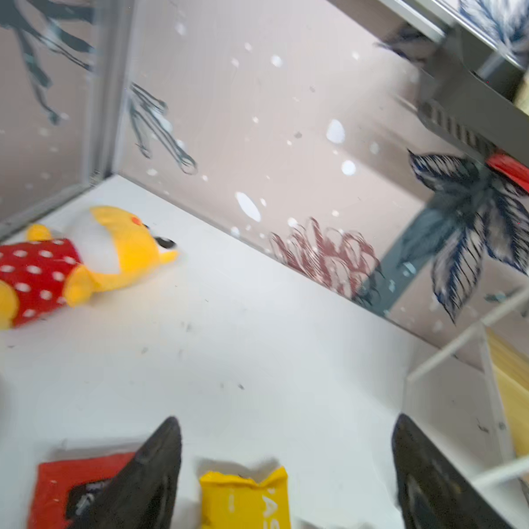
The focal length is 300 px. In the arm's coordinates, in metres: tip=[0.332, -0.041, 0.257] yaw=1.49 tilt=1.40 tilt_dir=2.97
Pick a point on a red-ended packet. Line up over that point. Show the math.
Red-ended packet: pixel (71, 482)
Where the gripper would land: below the picture
Error right in the picture ≈ -0.066 m
Error up in the picture ≈ 0.041 m
Picture right, in the arm's axes = (cos(yaw), sin(yaw)) = (cos(1.49), sin(1.49)) = (0.081, 0.997)
Picture up, in the arm's axes = (-sin(yaw), cos(yaw)) = (-0.997, 0.081)
Move = error right × picture right + error up × picture up = -0.066 × (0.081, 0.997) + 0.041 × (-0.997, 0.081) = (-0.046, -0.062) m
New position = tip + move = (0.332, -0.041) + (-0.046, -0.062) = (0.286, -0.103) m
Length of the move = √((-0.046)² + (-0.062)²) = 0.077 m
Lined up before moving (within 0.02 m)? 0.077 ≥ 0.02, so no
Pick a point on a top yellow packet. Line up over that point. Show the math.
Top yellow packet: pixel (241, 504)
Where the gripper would land: below the picture
Error right in the picture ≈ 0.073 m
Error up in the picture ≈ 0.043 m
Picture right, in the arm's axes = (cos(yaw), sin(yaw)) = (cos(1.49), sin(1.49)) = (0.081, 0.997)
Picture up, in the arm's axes = (-sin(yaw), cos(yaw)) = (-0.997, 0.081)
Move = error right × picture right + error up × picture up = 0.073 × (0.081, 0.997) + 0.043 × (-0.997, 0.081) = (-0.037, 0.076) m
New position = tip + move = (0.332, -0.041) + (-0.037, 0.076) = (0.295, 0.035) m
Length of the move = √((-0.037)² + 0.076²) = 0.085 m
Lined up before moving (within 0.02 m)? 0.085 ≥ 0.02, so no
